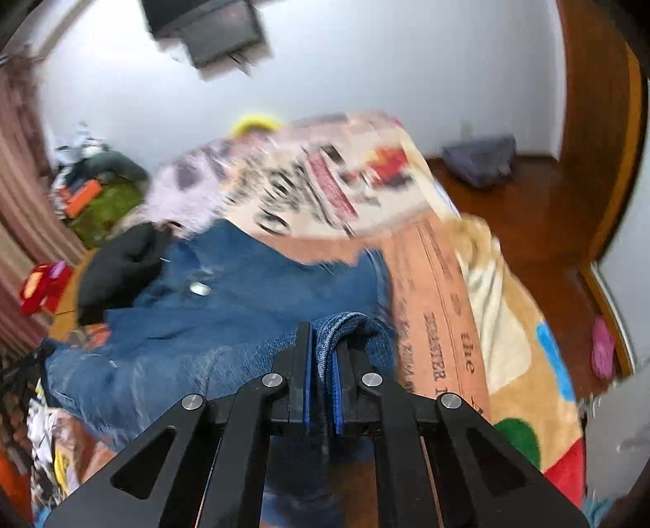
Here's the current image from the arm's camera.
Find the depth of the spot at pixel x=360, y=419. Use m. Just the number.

0.067

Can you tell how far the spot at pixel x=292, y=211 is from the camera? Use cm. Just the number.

42.7

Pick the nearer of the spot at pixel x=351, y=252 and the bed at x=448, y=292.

bed at x=448, y=292

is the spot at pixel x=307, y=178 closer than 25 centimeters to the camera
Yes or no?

no

